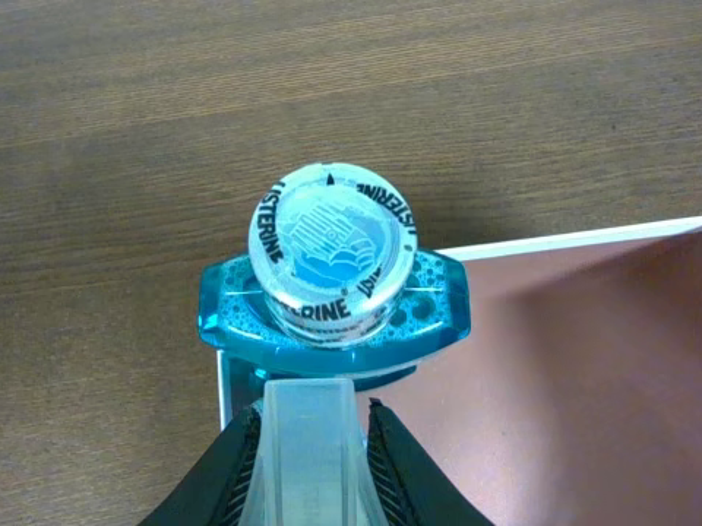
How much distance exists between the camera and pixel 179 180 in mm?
289

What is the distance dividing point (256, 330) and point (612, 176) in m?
0.261

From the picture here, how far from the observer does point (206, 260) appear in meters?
0.272

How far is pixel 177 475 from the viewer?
234 millimetres

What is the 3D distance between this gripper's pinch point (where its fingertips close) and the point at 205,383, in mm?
172

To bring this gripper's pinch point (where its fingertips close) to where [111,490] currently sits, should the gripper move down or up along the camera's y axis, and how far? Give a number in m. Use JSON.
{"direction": "down", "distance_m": 0.081}

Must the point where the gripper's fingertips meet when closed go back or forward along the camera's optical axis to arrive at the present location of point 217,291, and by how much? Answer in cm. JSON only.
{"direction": "forward", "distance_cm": 3.0}

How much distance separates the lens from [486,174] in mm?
294

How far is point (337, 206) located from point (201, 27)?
0.306 meters

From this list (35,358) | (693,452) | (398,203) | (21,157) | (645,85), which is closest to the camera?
(398,203)

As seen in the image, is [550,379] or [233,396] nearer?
[233,396]

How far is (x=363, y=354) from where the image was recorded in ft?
0.405

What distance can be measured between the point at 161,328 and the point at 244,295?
16.0 centimetres

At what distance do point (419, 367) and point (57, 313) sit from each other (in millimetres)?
205

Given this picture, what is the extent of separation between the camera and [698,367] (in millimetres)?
205

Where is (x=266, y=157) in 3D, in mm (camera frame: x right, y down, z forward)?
(-53, -66, 295)

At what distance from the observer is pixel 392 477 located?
0.224 ft

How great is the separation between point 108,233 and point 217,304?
0.191m

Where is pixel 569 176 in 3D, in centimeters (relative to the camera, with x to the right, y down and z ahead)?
(13.1, -5.3, 29.5)

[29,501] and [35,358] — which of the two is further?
[35,358]

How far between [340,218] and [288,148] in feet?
0.732

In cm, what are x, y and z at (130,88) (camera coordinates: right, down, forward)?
(-15.0, -11.9, 31.2)

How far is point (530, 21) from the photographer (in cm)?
33.4

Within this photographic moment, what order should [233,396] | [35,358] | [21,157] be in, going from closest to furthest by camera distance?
[233,396] < [35,358] < [21,157]

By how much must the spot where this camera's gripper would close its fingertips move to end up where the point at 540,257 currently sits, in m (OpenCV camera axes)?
(0.081, -0.036, 0.095)

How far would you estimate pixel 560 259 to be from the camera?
0.196 meters

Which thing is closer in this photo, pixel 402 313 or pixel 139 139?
pixel 402 313
